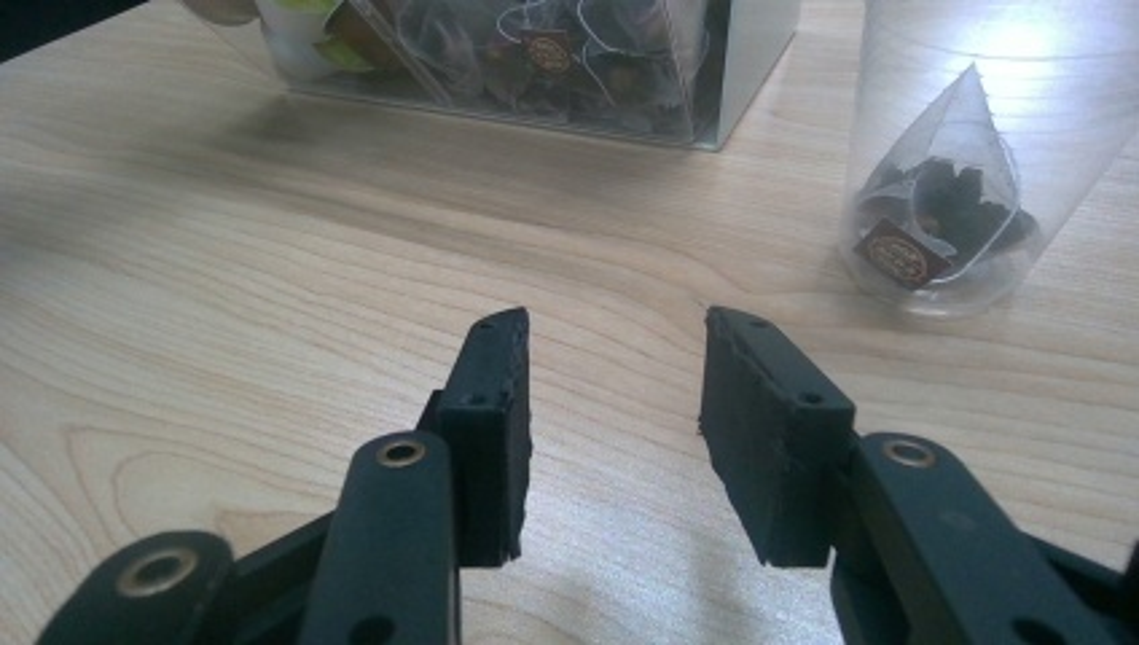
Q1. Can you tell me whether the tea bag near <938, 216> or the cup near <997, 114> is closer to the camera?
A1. The cup.

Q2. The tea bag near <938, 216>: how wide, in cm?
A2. Around 4.1 centimeters.

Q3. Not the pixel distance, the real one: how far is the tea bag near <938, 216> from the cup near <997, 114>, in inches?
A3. Around 1.2 inches.

